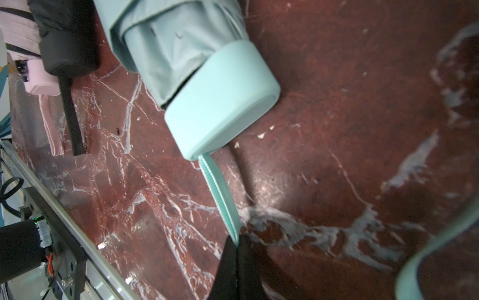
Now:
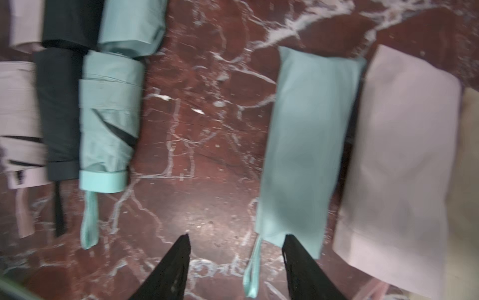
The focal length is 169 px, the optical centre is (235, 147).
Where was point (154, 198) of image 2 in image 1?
hidden
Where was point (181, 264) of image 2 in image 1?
on the gripper
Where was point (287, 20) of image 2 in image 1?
out of view
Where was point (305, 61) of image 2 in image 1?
out of view
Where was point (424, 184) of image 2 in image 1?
out of view
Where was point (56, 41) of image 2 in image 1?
out of view
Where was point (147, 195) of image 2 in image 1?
hidden
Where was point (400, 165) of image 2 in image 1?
out of view
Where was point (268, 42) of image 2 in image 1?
out of view
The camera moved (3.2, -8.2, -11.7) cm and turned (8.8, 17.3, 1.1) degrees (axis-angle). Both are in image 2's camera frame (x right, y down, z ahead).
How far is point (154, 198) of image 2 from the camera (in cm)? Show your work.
Match in image 1: hidden, so can't triangulate
Depth by eye ≈ 21.7 cm
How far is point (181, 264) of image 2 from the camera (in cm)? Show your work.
Match in image 1: it moves with the camera, so can't triangulate
Depth by eye ≈ 8.0 cm
